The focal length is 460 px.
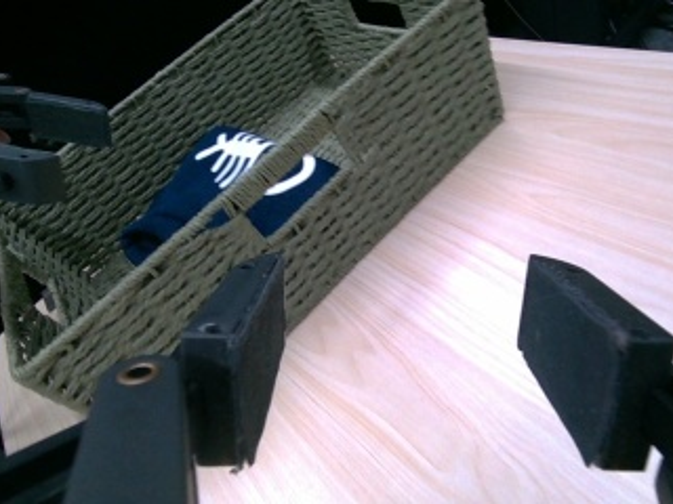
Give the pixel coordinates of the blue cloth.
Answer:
(219, 190)

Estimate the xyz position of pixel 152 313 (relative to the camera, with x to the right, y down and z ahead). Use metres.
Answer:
(-0.109, 0.037, 0.277)

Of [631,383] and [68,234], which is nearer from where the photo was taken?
[631,383]

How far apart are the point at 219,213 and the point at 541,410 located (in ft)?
0.699

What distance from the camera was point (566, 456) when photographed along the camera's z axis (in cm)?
22.2

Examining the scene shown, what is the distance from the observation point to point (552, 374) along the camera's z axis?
0.087 meters

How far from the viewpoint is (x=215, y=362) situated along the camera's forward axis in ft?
0.227

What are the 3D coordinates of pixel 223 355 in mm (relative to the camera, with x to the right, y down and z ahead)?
(-17, 15, 69)

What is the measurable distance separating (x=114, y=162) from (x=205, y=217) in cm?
25.7

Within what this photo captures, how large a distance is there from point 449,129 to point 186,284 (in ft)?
0.752

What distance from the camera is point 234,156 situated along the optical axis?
431mm

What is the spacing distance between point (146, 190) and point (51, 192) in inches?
11.82

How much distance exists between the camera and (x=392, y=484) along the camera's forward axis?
250 mm

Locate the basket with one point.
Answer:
[409,95]

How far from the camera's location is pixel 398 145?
0.335 m

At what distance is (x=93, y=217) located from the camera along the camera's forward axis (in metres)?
0.478

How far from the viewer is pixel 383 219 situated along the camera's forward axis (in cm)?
35.6

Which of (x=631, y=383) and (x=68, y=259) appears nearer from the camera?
(x=631, y=383)

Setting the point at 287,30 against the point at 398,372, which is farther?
the point at 287,30
